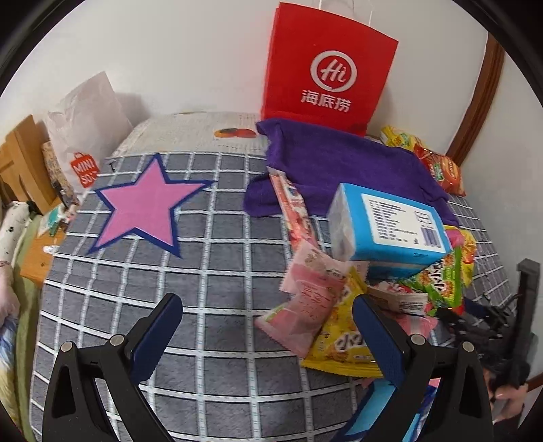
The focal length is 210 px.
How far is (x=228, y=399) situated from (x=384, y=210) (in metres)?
0.23

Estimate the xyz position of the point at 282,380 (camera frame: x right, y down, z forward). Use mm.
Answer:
(12, 118, 141)

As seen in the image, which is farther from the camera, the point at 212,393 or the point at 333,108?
the point at 333,108

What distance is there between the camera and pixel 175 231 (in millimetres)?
218

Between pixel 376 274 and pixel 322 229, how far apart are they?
0.09 meters

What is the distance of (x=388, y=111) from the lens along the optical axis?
0.43m

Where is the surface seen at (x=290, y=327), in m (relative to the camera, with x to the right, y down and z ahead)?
(0.019, 0.075, 0.160)

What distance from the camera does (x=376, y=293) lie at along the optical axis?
0.16 metres

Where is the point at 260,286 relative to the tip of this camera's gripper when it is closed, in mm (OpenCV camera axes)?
(-6, 13, 63)

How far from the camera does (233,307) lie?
0.18m

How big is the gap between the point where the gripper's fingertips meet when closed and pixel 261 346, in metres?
0.07

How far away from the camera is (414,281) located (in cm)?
18.4

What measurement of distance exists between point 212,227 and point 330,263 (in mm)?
132

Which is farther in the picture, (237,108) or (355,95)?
(237,108)

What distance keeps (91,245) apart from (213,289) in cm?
16.4

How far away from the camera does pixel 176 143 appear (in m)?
0.33

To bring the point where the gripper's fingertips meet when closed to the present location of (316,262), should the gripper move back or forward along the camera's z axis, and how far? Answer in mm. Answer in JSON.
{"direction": "forward", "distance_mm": 48}

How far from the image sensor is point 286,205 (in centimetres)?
20.3

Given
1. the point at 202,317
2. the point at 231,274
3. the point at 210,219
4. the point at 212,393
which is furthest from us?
the point at 210,219

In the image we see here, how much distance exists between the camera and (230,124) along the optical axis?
0.39 m

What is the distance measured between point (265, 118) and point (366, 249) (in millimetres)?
320

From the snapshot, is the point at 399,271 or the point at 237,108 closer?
the point at 399,271

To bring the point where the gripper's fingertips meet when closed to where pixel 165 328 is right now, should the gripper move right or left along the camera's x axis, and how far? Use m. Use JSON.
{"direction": "left", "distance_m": 0.049}

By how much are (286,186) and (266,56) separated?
0.37 m

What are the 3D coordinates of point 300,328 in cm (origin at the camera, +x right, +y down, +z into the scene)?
(2.7, 7.6, 16.0)

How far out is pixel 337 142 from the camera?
36.5 centimetres

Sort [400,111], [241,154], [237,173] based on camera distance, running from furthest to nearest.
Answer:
[400,111], [241,154], [237,173]
